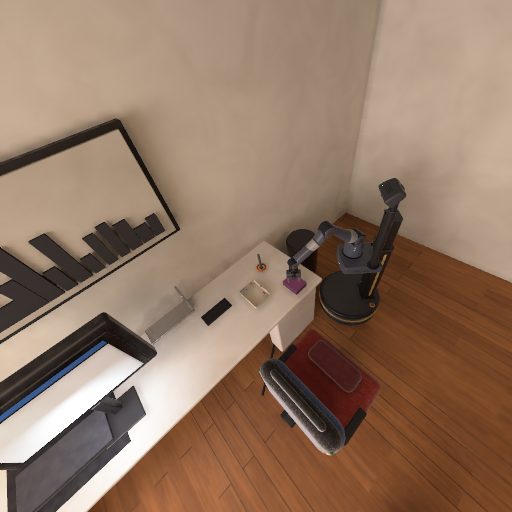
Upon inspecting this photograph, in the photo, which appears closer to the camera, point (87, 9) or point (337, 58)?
point (87, 9)

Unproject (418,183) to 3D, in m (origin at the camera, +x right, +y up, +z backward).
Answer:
(1.807, 0.806, -2.501)

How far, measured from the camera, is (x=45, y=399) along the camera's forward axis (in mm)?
1031

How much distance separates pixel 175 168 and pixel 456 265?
10.393 ft

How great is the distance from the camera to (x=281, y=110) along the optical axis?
1.752 m

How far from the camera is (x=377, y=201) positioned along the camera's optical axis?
3.008 m

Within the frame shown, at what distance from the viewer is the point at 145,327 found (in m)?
1.916

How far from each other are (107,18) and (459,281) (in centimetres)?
351.0

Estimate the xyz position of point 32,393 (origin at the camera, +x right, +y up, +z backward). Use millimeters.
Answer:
(-968, -596, -975)

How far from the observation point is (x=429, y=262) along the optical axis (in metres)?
2.713

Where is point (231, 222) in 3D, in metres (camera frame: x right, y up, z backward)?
(-0.216, 0.296, -1.985)

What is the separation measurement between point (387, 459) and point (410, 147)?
2.813 m

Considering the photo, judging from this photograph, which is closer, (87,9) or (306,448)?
(87,9)

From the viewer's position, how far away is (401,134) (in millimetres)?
2345

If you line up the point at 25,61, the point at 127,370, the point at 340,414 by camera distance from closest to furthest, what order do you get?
the point at 25,61 → the point at 127,370 → the point at 340,414

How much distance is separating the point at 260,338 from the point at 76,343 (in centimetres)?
107.5

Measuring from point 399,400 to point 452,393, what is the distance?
1.417ft

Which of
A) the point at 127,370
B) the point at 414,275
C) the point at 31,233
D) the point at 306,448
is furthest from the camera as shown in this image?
the point at 414,275

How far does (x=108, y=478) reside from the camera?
1.264 meters

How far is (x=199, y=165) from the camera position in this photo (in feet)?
4.996

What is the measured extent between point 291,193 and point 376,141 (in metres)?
1.216

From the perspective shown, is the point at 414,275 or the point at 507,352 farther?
the point at 414,275

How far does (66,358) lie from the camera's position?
101.8cm
